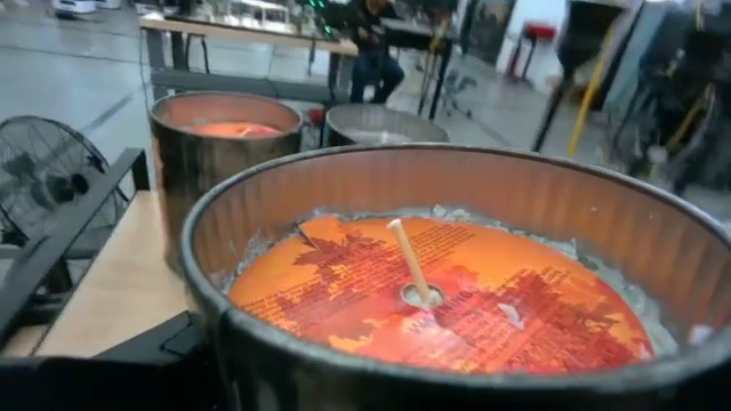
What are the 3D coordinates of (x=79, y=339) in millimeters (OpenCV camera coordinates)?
(-129, 58, 163)

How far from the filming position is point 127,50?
14.129ft

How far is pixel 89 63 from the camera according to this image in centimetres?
372.2

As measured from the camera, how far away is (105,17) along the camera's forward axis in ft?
17.014

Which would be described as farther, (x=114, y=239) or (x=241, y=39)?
(x=241, y=39)

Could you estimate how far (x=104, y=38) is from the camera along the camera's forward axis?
15.182 feet

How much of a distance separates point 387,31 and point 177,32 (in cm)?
184.8

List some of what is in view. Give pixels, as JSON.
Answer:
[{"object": "candle jar", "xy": [458, 298]}]

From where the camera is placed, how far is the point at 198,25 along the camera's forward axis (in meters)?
2.292

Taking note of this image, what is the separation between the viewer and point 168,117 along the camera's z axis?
0.668 ft

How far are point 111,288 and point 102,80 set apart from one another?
13.558 ft

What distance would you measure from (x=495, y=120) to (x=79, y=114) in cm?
360.8

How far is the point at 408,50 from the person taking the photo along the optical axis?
355.1 cm

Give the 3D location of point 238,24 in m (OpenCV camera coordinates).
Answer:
(-0.913, -1.298, 2.575)

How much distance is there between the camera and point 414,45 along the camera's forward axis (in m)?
3.520

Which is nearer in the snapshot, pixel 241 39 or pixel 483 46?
pixel 241 39

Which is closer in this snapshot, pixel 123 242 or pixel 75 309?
pixel 75 309

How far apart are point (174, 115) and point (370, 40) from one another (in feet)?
12.122
